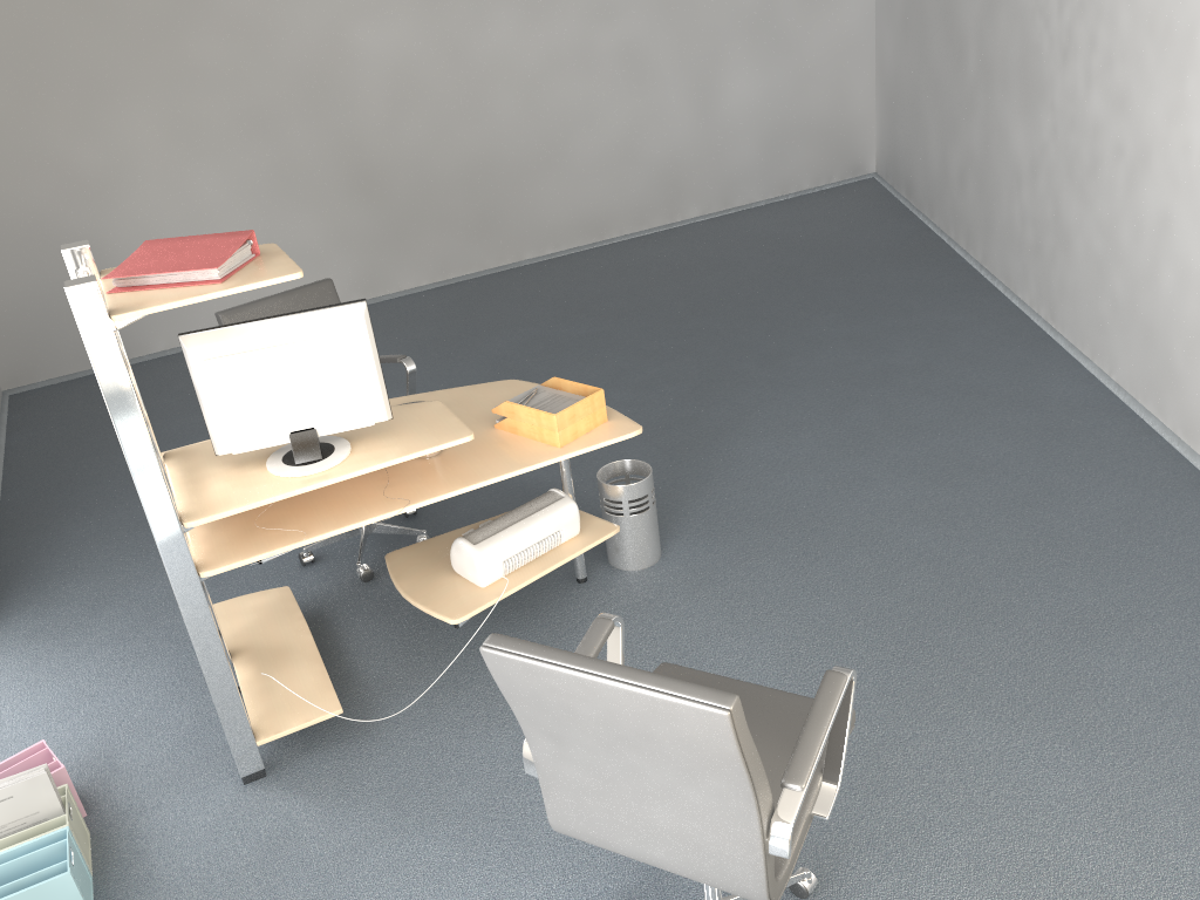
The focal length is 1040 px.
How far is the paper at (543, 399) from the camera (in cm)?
340.8
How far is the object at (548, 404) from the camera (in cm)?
339.9
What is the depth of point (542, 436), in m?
3.394
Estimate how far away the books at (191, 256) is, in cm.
278.3
